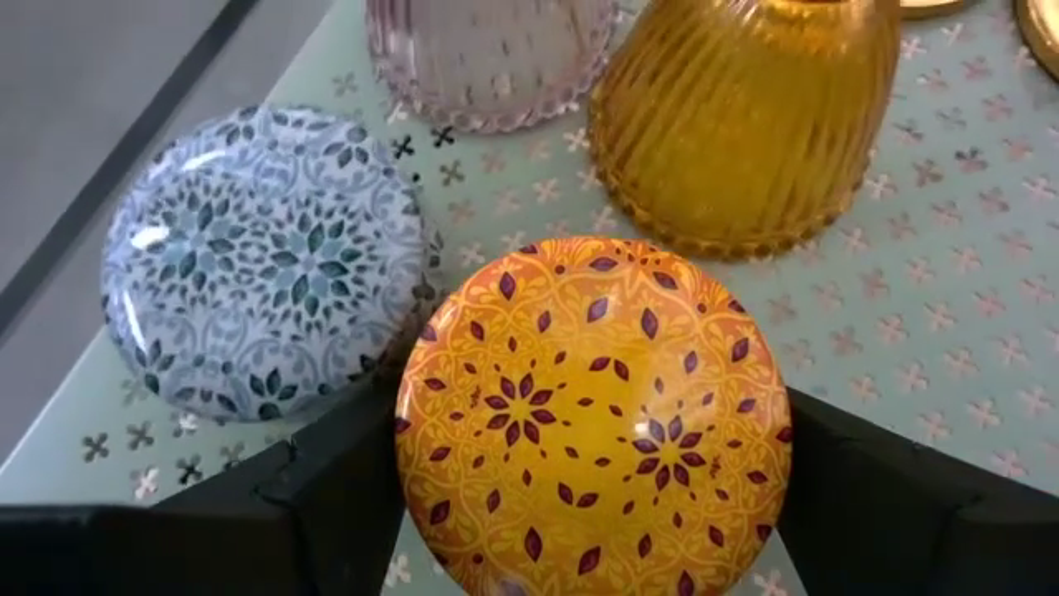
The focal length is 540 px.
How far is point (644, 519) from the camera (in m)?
0.077
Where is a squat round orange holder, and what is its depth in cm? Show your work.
Pixel: (593, 414)
Endpoints: (396, 417), (788, 417)
Span in pixels = 788 - 396 = 392 px
Physical span: about 6.0 cm
Depth = focal length * physical span / span in pixels = 540 * 6.0 / 392 = 8.3 cm
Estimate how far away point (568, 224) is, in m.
0.136
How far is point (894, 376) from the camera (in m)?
0.120
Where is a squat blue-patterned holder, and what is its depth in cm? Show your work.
Pixel: (273, 250)
Endpoints: (116, 344), (411, 187)
Span in pixels = sqrt((411 - 116)^2 + (344 - 187)^2) = 334 px
Physical span: about 6.0 cm
Depth = focal length * physical span / span in pixels = 540 * 6.0 / 334 = 9.7 cm
